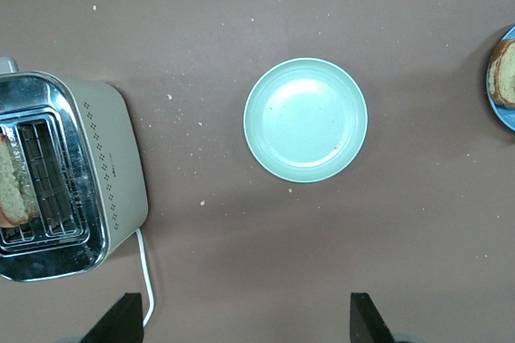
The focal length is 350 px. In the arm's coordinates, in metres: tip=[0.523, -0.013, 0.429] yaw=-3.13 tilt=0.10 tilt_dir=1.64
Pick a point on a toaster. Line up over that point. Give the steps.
Toaster: at (65, 126)
Where the gripper would land: (262, 157)
Offset right in the image ≈ -0.222 m
Offset up in the image ≈ 0.067 m
Image right, in the arm's axes = (cos(yaw), sin(yaw)) = (cos(-3.13), sin(-3.13)) = (-1.000, -0.012)
Image up, in the arm's axes = (-sin(yaw), cos(yaw)) = (0.012, -1.000)
Move = offset right × image right + offset up × image up = -0.222 × (-1.000, -0.012) + 0.067 × (0.012, -1.000) = (0.223, -0.064) m
Goal = tip + move = (0.523, -0.013) + (0.223, -0.064) = (0.746, -0.077) m
Length of the move = √(0.223² + (-0.064)²) = 0.232 m
Lined up already (within 0.02 m)? 0.232 ≥ 0.02, so no
